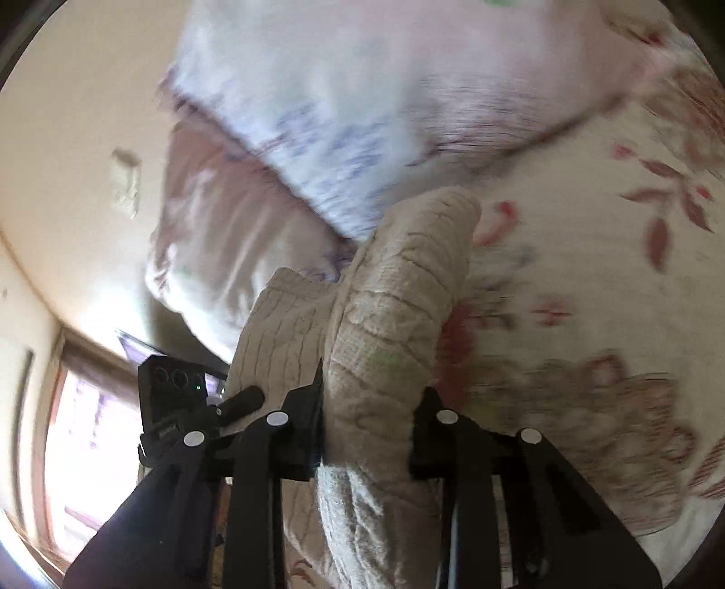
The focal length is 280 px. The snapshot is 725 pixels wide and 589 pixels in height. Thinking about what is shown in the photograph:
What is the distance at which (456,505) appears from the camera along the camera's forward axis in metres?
0.05

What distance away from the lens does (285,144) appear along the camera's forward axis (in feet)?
0.84

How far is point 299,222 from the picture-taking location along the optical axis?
350mm

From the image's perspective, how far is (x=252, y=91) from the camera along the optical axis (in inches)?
8.29

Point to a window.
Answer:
(90, 430)

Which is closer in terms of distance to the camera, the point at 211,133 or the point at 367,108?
the point at 367,108

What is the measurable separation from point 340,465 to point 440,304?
64 millimetres

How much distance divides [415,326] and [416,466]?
45 millimetres

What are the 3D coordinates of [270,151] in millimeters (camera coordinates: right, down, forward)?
(-102, -162, 274)

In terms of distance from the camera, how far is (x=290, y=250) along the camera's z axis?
1.171 feet

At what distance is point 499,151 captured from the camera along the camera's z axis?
21.2 centimetres

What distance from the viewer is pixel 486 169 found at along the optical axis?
237 millimetres

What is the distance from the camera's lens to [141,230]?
0.51 metres

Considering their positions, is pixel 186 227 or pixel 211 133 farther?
pixel 186 227

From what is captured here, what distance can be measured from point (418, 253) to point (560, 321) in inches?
4.20

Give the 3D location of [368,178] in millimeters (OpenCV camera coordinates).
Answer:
(7, -116, 261)

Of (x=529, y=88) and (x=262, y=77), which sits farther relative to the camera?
(x=262, y=77)

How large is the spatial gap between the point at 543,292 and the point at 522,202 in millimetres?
84
